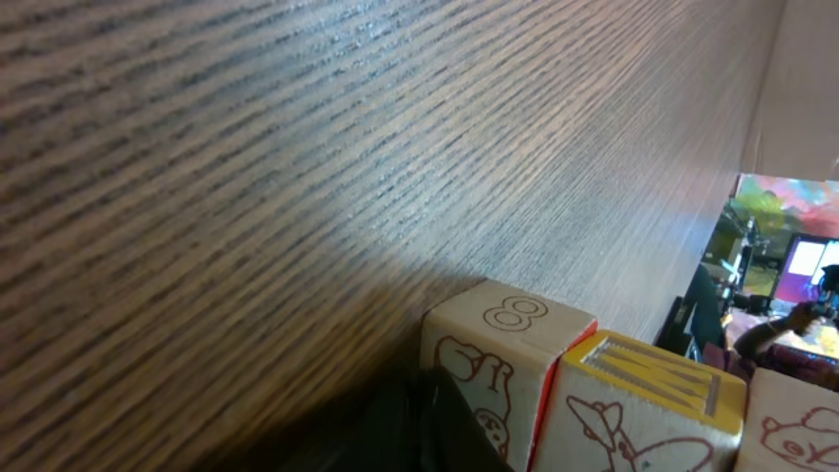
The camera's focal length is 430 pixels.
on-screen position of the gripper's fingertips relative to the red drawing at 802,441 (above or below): Above
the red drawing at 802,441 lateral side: Right
